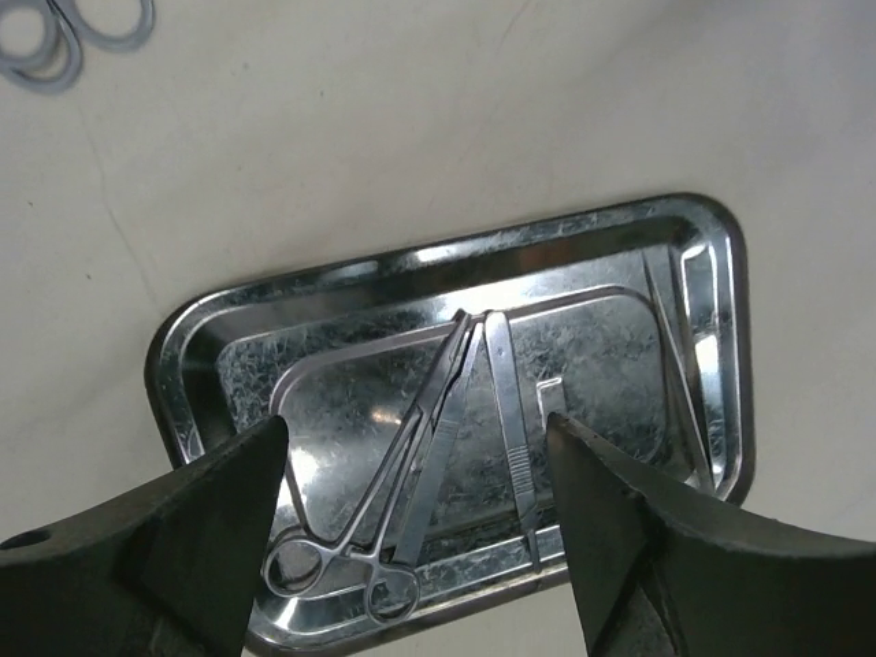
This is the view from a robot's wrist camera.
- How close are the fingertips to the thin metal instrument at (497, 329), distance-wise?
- Around 8 cm, I'd say.
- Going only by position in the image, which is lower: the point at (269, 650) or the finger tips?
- In the image, the point at (269, 650) appears lower than the finger tips.
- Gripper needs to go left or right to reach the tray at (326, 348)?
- Left, I think.
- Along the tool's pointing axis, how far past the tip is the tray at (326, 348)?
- 5 cm more.
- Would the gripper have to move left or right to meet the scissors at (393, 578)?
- Hmm, left.
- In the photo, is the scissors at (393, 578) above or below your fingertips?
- In the photo, the scissors at (393, 578) is below the fingertips.
